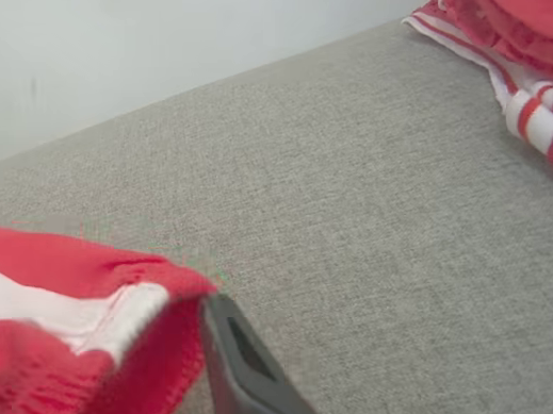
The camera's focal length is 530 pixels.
more remote of the spot at (243,236) and the spot at (444,38): the spot at (444,38)
camera range to the spot at (361,54): 13.3 inches
the spot at (410,109) z distance from camera: 10.3 inches
range to the spot at (15,147): 20.3 inches
the spot at (31,43) camera distance: 18.7 inches
viewer distance to the spot at (261,31): 20.5 inches
